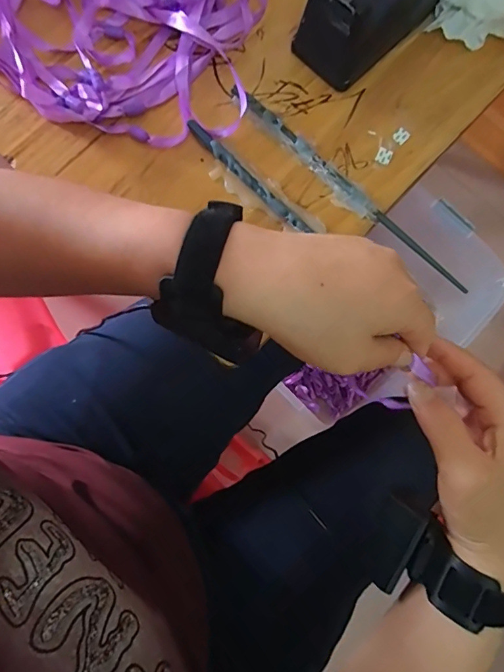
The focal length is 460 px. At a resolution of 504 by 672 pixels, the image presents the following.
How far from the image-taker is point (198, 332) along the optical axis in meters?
0.289

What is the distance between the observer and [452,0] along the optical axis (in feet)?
1.222

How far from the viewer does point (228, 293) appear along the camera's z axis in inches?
9.23

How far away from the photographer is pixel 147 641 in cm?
25.0

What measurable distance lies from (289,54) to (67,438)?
0.389 metres

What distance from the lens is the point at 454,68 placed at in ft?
1.237

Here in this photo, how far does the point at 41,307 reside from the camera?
2.547 ft

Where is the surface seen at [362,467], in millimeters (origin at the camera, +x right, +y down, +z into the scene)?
(116, 137, 487)

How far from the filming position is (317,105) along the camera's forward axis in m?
0.369

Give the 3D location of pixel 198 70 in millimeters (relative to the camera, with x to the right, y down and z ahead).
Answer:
(-43, -213, 366)

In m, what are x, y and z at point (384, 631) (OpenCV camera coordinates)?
(0.090, 0.201, 0.319)

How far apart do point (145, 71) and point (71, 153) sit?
90 millimetres

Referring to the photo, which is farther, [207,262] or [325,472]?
[325,472]

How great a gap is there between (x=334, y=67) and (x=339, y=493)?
0.383 m

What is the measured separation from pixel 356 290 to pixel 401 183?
17.1 centimetres

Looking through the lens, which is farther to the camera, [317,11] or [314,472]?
[314,472]

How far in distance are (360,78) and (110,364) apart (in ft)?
1.111

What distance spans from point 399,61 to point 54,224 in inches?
12.25

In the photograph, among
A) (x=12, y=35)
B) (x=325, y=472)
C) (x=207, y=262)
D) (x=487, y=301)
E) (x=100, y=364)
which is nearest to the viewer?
(x=207, y=262)

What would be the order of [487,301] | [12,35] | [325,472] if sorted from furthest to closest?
1. [487,301]
2. [325,472]
3. [12,35]

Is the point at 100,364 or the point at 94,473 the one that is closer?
the point at 94,473

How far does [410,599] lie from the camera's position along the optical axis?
0.318 meters

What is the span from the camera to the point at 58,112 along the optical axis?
33.9cm
